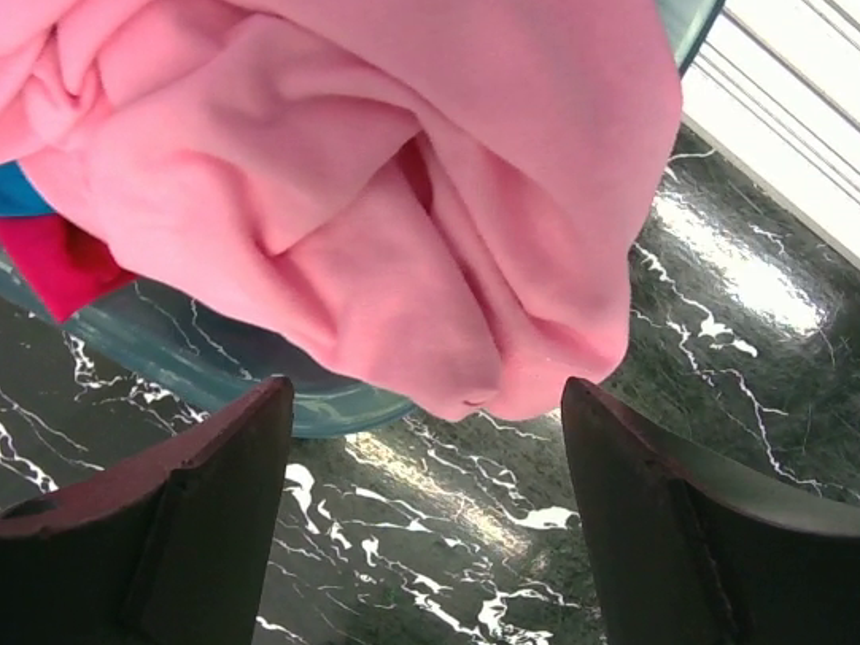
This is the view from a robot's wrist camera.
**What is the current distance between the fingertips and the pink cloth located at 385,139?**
61 millimetres

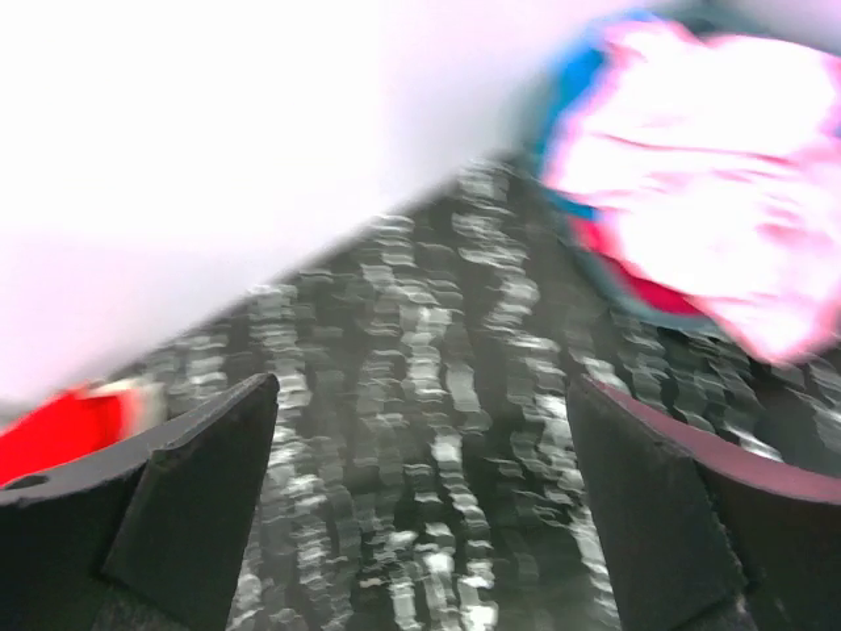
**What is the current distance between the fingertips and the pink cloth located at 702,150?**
399 millimetres

